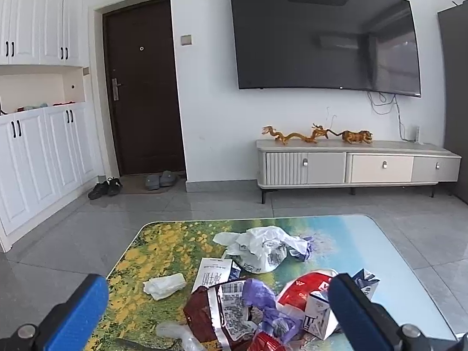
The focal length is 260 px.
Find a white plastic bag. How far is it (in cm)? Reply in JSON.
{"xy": [260, 246], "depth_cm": 41.8}
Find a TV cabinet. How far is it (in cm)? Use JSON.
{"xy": [357, 166], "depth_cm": 168.2}
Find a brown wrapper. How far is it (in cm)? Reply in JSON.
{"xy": [217, 316], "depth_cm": 30.4}
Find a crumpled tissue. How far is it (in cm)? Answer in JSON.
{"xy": [164, 285], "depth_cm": 41.9}
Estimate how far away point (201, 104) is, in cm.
195.0
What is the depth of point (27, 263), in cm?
130.6
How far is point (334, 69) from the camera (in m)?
1.660
